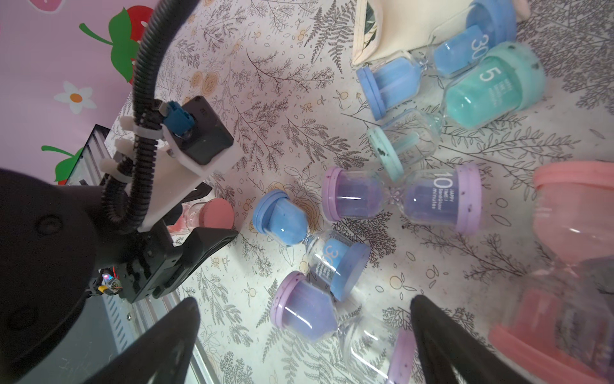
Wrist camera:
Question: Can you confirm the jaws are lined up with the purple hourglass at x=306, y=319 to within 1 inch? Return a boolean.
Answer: False

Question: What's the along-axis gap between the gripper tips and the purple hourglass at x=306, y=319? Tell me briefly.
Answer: 1.7 inches in the pointing direction.

